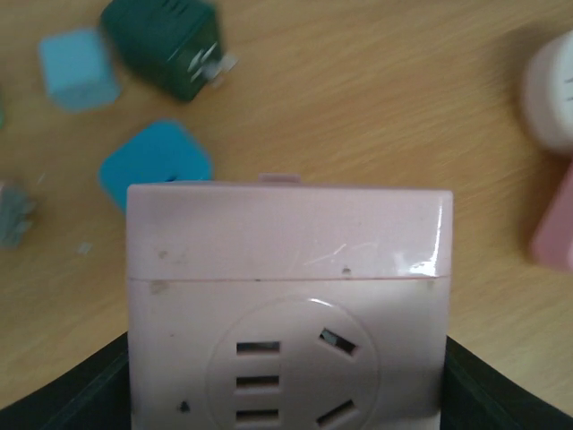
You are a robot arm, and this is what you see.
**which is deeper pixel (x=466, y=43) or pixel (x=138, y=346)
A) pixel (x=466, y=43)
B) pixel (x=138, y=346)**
A

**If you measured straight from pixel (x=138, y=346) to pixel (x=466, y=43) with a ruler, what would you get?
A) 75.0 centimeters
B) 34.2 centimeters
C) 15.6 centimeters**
B

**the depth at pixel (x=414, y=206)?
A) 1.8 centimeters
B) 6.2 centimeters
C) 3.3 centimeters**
B

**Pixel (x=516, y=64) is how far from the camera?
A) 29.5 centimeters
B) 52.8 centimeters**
A

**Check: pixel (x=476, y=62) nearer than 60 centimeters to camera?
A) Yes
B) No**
A

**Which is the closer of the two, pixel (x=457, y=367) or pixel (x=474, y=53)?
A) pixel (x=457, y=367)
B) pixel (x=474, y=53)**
A

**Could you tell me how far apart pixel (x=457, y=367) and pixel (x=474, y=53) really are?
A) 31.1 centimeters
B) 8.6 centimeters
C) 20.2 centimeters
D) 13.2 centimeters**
A

